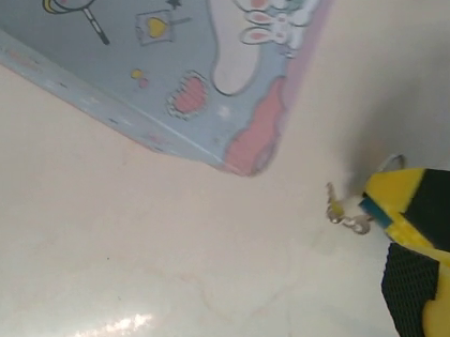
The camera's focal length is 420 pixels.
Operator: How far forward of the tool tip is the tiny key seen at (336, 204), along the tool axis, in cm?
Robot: 18.5 cm.
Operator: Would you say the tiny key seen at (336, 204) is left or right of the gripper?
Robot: Right.
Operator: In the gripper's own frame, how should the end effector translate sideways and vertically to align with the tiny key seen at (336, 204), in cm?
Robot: Right by 12.5 cm; down by 12.7 cm.
